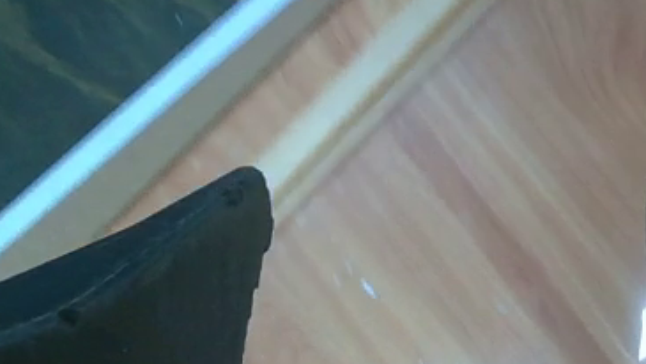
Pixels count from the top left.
Distance of pixel (52, 214) relative to pixel (374, 110) (millimetres)? Format: JSON
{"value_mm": 154}
Please compare pixel (183, 271) and pixel (512, 257) and say which is nearer to the camera. Format: JSON
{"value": "pixel (183, 271)"}
I need the actual distance from pixel (512, 257) to pixel (266, 4), not the on-screen one. In millimetres, please. Format: JSON
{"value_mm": 145}
I need to know which of pixel (468, 55) and pixel (52, 214) is farther from the camera. Format: JSON
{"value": "pixel (52, 214)"}
Measure the straight-line distance from pixel (183, 271) to pixel (468, 55). In millimetres, please. Format: JSON
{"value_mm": 204}
